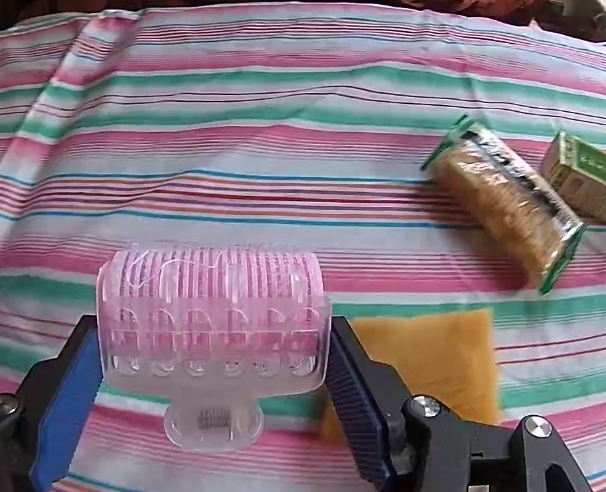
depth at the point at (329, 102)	26.9cm.
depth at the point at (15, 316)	18.6cm.
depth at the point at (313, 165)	24.3cm.
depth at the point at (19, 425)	6.4cm.
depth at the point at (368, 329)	16.6cm.
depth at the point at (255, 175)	23.8cm.
